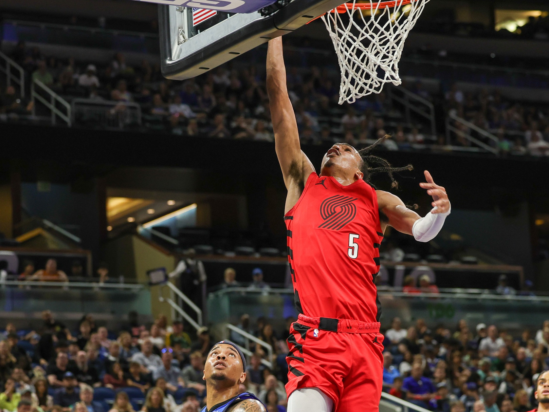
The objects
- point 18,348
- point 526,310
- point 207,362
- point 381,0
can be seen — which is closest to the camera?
point 207,362

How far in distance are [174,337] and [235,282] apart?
100 inches

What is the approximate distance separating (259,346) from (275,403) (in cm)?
267

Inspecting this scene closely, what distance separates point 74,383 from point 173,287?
568 cm

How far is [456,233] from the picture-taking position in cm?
2699

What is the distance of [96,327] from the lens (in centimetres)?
1508

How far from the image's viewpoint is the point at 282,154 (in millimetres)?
5274

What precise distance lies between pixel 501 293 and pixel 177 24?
1567 centimetres

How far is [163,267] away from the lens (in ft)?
65.6

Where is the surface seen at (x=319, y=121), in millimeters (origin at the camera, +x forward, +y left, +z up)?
(22110, -1008, 1908)

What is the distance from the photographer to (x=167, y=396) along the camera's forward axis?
40.2 ft

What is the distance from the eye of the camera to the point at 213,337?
16.0 meters

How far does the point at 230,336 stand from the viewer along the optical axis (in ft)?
52.7

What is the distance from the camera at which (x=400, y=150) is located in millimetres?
21690

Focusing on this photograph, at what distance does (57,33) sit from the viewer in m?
22.6

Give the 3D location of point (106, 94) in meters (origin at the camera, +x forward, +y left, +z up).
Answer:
(20.55, 3.52, 2.34)

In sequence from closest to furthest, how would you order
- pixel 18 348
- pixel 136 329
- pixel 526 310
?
pixel 18 348 < pixel 136 329 < pixel 526 310

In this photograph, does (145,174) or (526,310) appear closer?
(526,310)

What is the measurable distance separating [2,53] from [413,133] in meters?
9.40

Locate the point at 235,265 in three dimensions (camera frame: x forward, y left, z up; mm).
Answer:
(19154, 759, -1153)

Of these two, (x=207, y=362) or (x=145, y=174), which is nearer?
(x=207, y=362)

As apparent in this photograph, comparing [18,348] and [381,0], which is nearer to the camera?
[381,0]

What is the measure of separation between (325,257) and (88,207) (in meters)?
18.6
